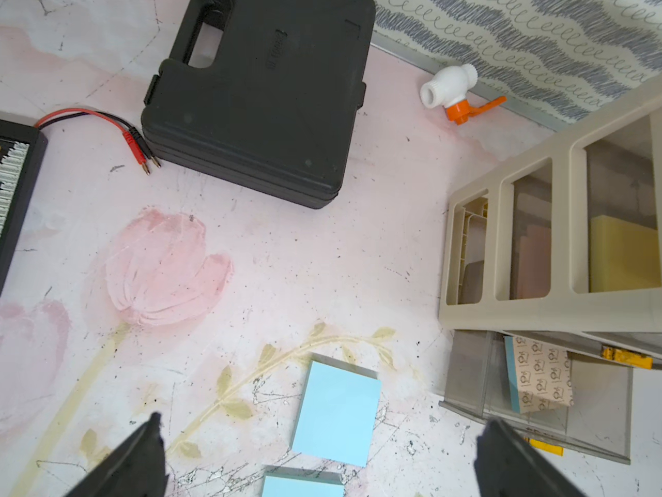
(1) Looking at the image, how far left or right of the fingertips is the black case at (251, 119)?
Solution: It comes to 2.5 inches left.
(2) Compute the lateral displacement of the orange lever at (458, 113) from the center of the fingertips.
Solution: For the orange lever at (458, 113): 7.0 inches right.
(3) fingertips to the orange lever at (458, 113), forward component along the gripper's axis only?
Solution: 16.2 inches ahead.
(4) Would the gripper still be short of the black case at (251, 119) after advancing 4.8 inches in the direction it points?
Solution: yes
